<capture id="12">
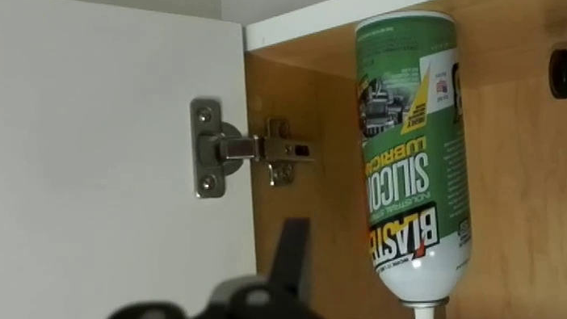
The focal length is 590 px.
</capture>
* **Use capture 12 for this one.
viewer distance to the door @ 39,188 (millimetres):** 351
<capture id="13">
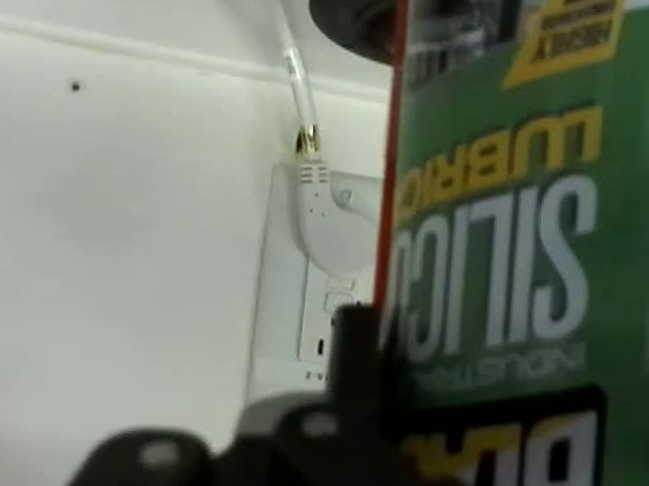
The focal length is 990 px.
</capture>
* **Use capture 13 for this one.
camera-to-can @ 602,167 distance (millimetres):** 127
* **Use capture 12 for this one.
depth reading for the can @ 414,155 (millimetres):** 346
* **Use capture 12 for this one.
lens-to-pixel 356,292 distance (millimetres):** 512
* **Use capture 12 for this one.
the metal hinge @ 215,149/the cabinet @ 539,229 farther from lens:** cabinet
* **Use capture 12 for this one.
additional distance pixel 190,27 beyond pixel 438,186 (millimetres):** 70
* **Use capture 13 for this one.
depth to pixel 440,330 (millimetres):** 136
